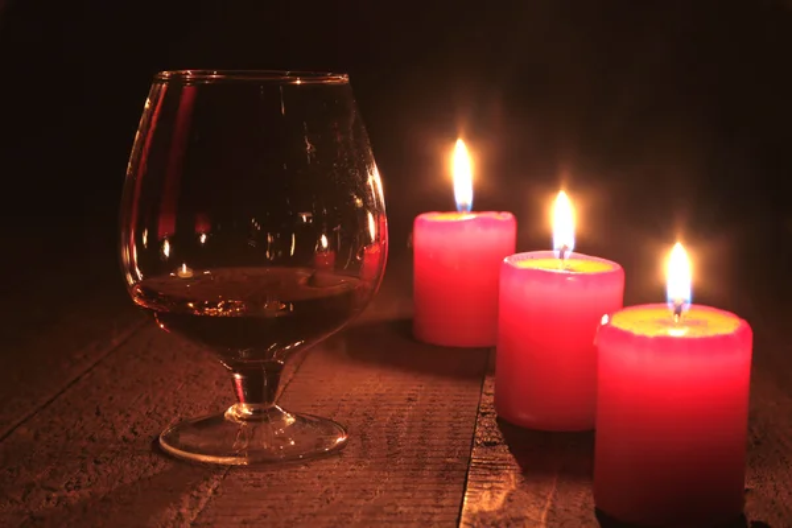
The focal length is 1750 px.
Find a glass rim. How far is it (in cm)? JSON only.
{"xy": [255, 77], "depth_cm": 56.1}
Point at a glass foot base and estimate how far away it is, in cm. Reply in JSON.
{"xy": [252, 437], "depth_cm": 58.5}
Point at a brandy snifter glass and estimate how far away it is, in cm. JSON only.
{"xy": [252, 239], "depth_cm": 56.6}
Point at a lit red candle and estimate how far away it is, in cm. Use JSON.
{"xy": [553, 331], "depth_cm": 62.1}
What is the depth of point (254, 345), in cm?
56.7
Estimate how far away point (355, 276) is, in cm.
58.0
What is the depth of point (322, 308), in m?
0.568
